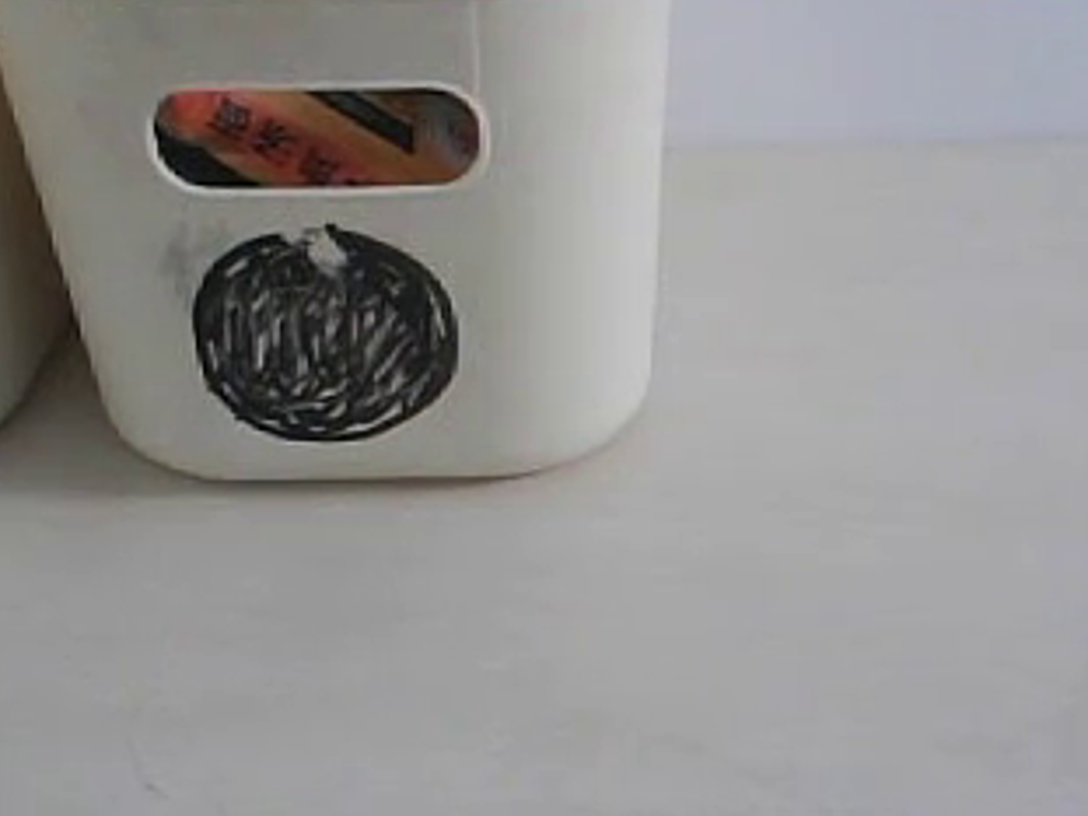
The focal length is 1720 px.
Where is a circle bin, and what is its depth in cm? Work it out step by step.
Location: (351, 215)
Edge pixels: (22, 119), (662, 119)
Size in the image = 662 - 22 = 640 px
Actual size: about 15.5 cm
Depth = focal length * actual size / size in the image = 1720 * 15.5 / 640 = 41.7 cm
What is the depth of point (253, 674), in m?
0.412
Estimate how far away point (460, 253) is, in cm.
42.7
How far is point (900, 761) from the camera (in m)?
0.384
